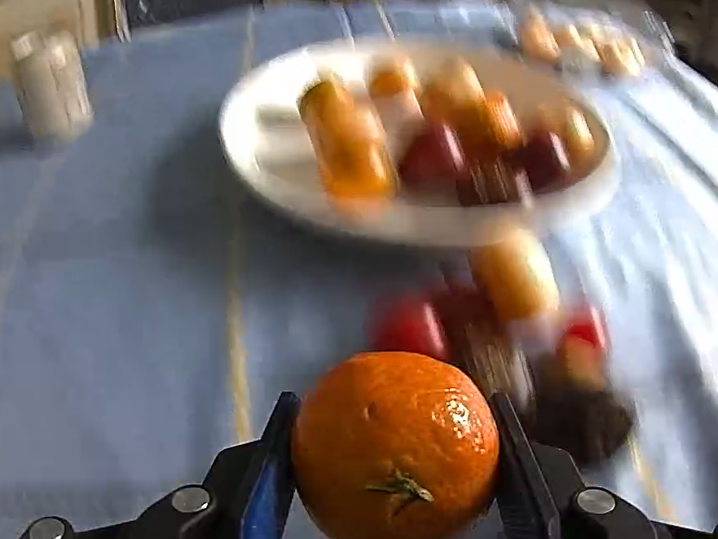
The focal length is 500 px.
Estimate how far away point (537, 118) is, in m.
0.30
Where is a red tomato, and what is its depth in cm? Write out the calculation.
Location: (408, 324)
Edge pixels: (375, 319), (444, 330)
Span in the image = √((444 - 375)² + (330 - 319)²) = 70 px
True span ≈ 2.8 cm
Distance = focal length × true span / span in the image = 500 × 2.8 / 70 = 20.0 cm
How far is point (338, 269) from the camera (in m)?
0.26
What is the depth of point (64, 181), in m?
0.31
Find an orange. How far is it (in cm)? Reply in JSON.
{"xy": [394, 438], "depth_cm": 8.8}
